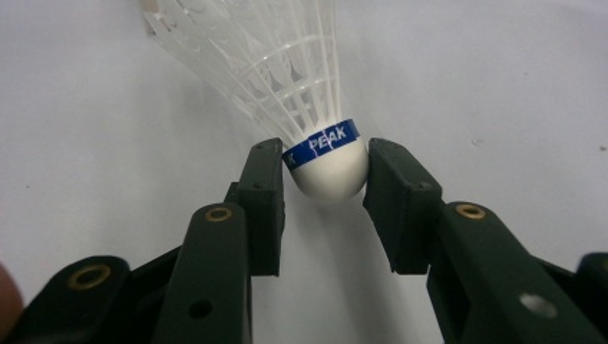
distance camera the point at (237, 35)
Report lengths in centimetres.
9.5 centimetres
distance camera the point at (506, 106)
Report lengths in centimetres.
13.5 centimetres
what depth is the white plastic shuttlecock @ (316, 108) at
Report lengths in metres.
0.097 metres
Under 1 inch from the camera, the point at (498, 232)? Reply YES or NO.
NO
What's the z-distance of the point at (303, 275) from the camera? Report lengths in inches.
4.4 inches
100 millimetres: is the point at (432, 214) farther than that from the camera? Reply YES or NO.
NO
